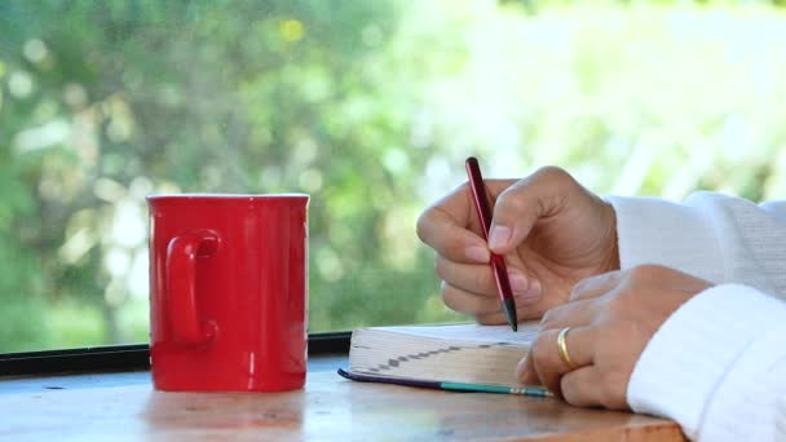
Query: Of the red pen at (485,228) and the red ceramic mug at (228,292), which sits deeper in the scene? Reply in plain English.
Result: Measured from the camera, the farther of the red pen at (485,228) and the red ceramic mug at (228,292) is the red pen.
